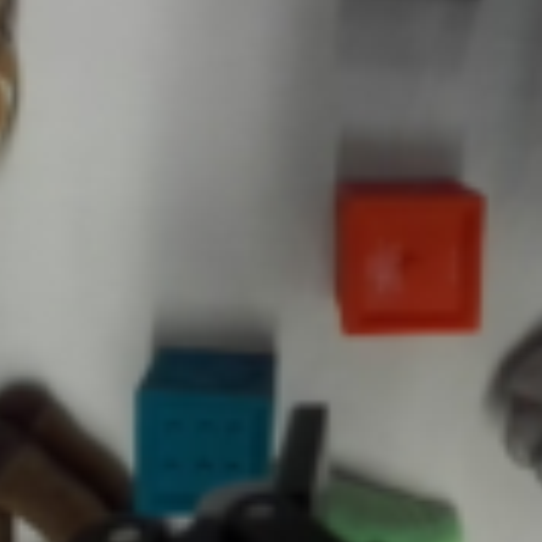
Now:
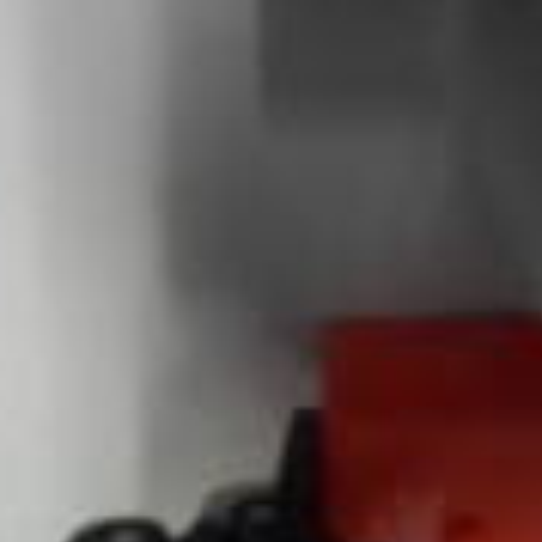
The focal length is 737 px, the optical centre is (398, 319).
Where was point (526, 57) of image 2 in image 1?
[475, 40]
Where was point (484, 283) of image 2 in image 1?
[445, 158]
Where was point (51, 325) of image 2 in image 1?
[213, 158]
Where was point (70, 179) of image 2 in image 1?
[236, 79]
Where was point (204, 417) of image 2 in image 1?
[287, 221]
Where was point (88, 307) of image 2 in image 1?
[234, 150]
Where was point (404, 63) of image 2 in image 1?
[414, 37]
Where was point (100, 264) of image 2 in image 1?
[244, 127]
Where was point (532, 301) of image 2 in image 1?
[470, 171]
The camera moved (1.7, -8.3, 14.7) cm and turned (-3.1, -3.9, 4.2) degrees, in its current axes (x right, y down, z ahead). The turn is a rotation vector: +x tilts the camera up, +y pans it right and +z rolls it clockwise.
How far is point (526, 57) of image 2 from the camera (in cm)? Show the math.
Same point in image 1: (475, 40)
Lens distortion: small
Corrected for the turn = (475, 40) rotated by (3.1, 3.9, -4.2) degrees = (506, -16)
Parallax in y = -16 - 57 = -73 px
Pixels from centre = -16 - 319 = -335 px
Depth = (focal length * move down - pixels from centre * move ahead) / parallax = (737 * (-8.3) - (-335) * 14.7) / (-73) = (-6117.1 - (-4924.5)) / (-73) = -1192.6 / (-73) = 16.3 cm
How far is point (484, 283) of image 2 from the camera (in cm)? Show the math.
Same point in image 1: (445, 158)
Lens distortion: small
Corrected for the turn = (445, 158) rotated by (3.1, 3.9, -4.2) degrees = (483, 110)
Parallax in y = 110 - 283 = -173 px
Pixels from centre = 110 - 319 = -209 px
Depth = (focal length * move down - pixels from centre * move ahead) / parallax = (737 * (-8.3) - (-209) * 14.7) / (-173) = (-6117.1 - (-3072.3)) / (-173) = -3044.8 / (-173) = 17.6 cm
